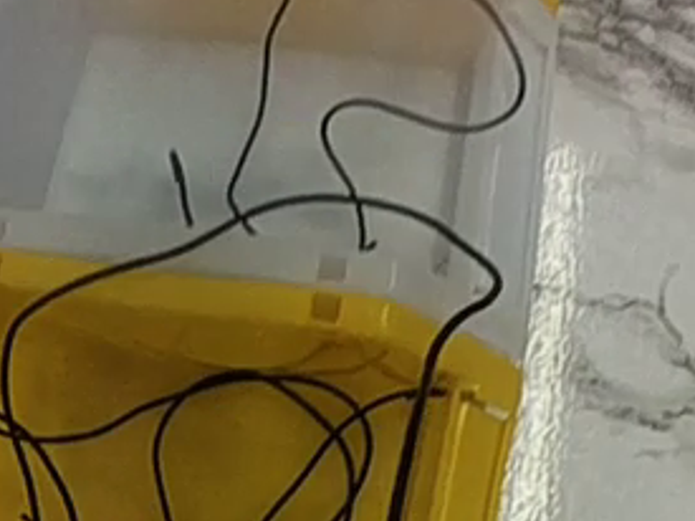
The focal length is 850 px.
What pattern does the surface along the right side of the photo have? It has grey, marble-like veins on a pale background.
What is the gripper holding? No gripper is visible
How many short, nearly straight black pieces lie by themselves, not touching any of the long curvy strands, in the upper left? There is one.
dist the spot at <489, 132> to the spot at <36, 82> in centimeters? 14.9 cm.
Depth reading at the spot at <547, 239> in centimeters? 29.1 cm.
